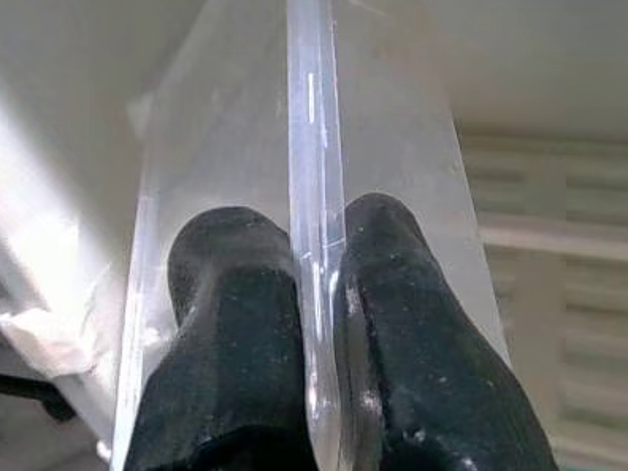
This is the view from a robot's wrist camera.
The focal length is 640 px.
- Estimate the distance between the camera and the spot at pixel (8, 170).
- 20.8 centimetres
- Verify: the spot at pixel (333, 84) has smaller depth from the camera than the spot at pixel (584, 403). True or false?
- True
- Is the spot at pixel (5, 59) in front of the spot at pixel (72, 189), as seen from the camera? True or false?
- True
- Camera-wise, the spot at pixel (111, 230) or the spot at pixel (294, 3), which is closer?
- The spot at pixel (294, 3)
- Can you estimate how far the spot at pixel (8, 170) is from the spot at pixel (333, 84)?
- 15.2 centimetres
